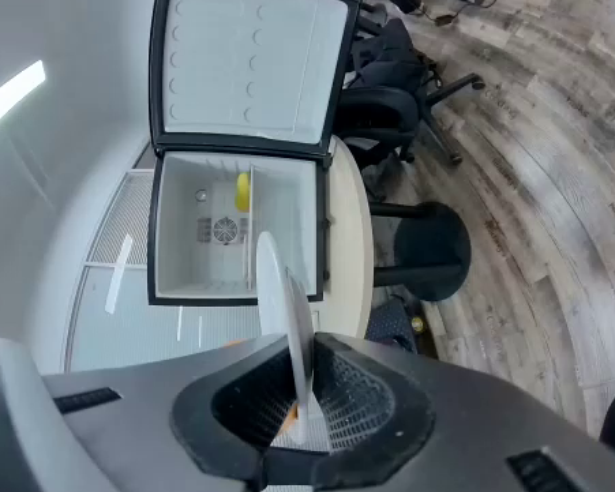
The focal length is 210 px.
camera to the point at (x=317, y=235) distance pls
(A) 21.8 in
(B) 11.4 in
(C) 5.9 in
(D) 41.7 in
A
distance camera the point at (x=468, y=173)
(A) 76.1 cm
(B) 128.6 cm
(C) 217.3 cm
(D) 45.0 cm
A
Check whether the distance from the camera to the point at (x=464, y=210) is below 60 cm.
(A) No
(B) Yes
A
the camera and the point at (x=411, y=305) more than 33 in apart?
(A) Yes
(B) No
A
